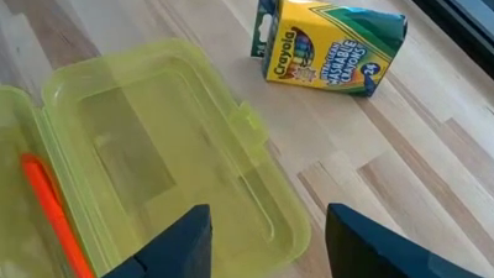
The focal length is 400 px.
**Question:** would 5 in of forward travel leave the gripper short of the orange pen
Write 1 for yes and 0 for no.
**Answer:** 1

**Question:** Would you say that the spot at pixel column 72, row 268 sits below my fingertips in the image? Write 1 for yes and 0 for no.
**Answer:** 1

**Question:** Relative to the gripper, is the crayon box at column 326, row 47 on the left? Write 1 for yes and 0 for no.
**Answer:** 0

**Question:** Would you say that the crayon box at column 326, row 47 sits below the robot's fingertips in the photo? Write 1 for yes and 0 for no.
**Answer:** 0

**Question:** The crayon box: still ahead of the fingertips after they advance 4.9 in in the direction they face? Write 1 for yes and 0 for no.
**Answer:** 1

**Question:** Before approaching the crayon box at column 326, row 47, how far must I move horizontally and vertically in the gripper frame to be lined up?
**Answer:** right 2.4 in; up 0.8 in

